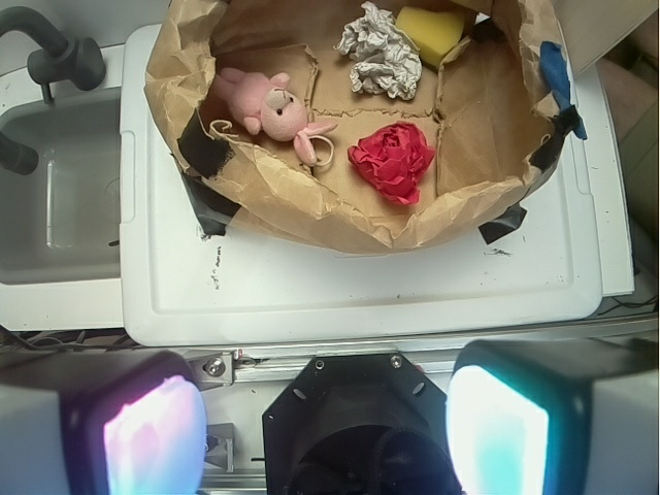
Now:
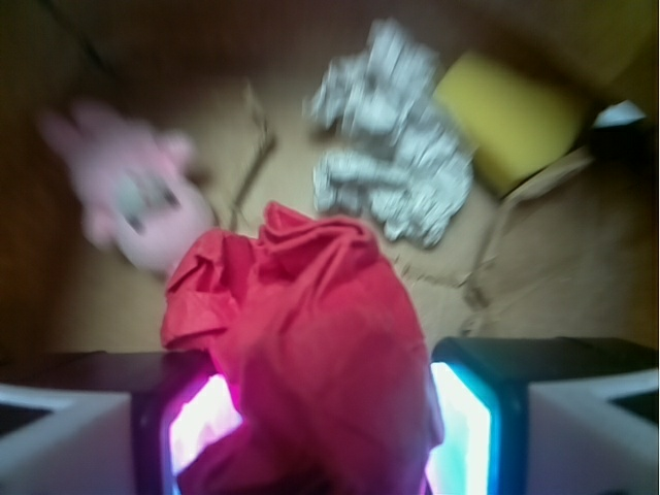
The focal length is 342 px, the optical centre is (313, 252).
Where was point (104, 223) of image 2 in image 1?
[258, 121]
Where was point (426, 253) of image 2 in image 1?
[409, 104]
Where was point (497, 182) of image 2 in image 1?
[433, 62]
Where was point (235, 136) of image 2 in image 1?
[300, 72]
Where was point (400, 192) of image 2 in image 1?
[391, 75]
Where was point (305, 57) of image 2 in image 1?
[326, 25]
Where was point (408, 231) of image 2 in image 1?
[399, 93]
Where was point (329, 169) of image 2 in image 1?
[358, 69]
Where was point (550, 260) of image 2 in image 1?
[468, 93]
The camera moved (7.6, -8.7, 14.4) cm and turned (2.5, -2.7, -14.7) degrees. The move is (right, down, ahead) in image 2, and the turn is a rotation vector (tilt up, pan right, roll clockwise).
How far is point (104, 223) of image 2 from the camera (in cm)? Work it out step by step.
In image 1: (258, 121)
Lens distortion: small
Without the rotation = (258, 121) rotated by (-2.5, 2.7, 14.7) degrees = (307, 131)
Disparity in x = 307 - 104 = 203 px
Pixels from centre = 307 - 313 = -6 px
Depth = (focal length * move right - pixels from centre * move ahead) / disparity = (342 * 7.6 - (-6) * 14.4) / 203 = (2599.2 - (-86.4)) / 203 = 2685.6 / 203 = 13.2 cm
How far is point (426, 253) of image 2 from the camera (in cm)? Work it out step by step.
In image 1: (409, 104)
Lens distortion: small
Without the rotation = (409, 104) rotated by (-2.5, 2.7, 14.7) degrees = (458, 150)
Disparity in y = 150 - 253 = -103 px
Pixels from centre = 150 - 252 = -102 px
Depth = (focal length * move down - pixels from centre * move ahead) / disparity = (342 * (-8.7) - (-102) * 14.4) / (-103) = (-2975.4 - (-1468.8)) / (-103) = -1506.6 / (-103) = 14.6 cm
